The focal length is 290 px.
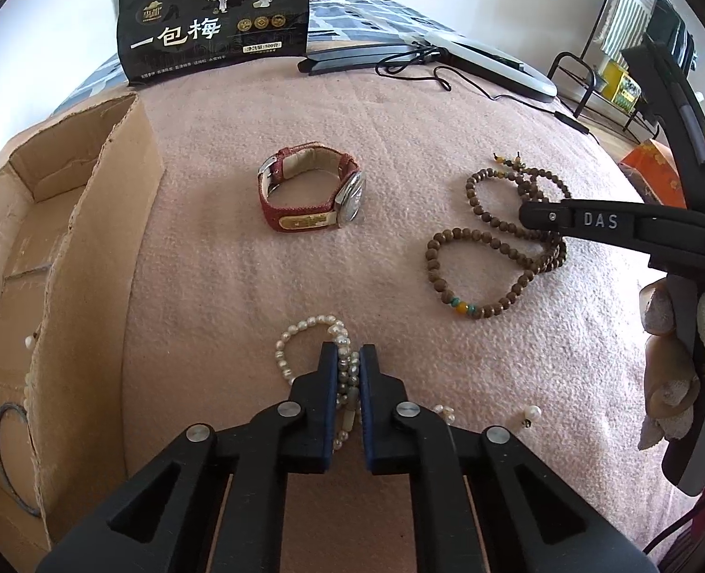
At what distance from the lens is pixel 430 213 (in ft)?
0.547

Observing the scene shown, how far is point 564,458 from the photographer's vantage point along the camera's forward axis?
0.345 feet

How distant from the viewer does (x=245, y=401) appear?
10.8cm

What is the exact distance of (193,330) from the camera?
119 millimetres

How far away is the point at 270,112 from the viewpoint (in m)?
0.204

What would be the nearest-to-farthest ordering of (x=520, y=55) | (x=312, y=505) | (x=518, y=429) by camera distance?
(x=312, y=505) → (x=518, y=429) → (x=520, y=55)

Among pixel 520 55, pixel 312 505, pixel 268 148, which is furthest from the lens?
pixel 520 55

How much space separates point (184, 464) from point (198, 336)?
0.074 metres

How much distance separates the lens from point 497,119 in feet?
0.817

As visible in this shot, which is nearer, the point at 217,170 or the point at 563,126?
the point at 217,170

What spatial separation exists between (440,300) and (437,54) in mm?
384

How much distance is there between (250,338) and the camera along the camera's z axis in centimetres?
12.1

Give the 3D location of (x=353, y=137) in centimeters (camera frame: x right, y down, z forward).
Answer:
(0.1, -10.8, 19.5)

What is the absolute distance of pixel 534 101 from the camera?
31.3 centimetres

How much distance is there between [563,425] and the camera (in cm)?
11.4

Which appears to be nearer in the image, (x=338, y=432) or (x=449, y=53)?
(x=338, y=432)

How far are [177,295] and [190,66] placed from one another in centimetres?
30.3

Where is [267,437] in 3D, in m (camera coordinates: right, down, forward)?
(-0.021, 0.039, 0.066)

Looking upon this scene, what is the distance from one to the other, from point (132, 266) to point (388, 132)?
19.8cm

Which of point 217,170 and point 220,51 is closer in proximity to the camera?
point 217,170

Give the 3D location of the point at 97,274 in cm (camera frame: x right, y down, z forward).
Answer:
(-10.5, -0.4, 8.7)

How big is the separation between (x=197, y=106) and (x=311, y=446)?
0.284 m

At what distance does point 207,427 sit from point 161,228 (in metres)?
0.125
